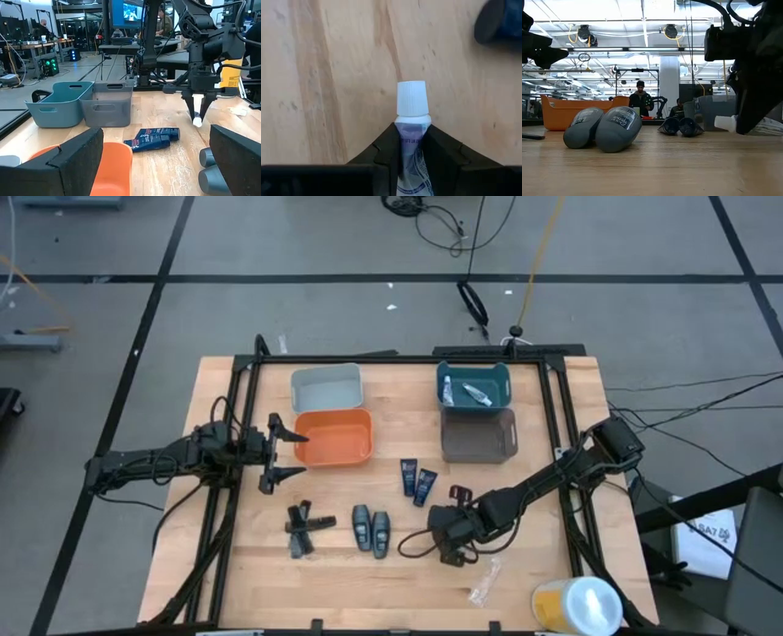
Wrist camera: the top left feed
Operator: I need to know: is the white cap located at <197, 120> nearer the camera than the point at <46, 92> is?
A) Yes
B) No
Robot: A)
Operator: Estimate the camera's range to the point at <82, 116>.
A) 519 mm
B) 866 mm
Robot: A)
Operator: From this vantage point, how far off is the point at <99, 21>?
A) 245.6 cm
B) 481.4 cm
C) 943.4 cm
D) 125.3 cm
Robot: B)
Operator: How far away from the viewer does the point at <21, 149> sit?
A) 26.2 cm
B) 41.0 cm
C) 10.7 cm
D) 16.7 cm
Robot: B)
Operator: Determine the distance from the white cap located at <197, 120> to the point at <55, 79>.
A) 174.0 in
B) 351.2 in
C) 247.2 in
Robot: A)
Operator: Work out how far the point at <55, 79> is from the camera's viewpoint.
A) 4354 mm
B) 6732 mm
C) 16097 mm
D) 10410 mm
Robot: A)
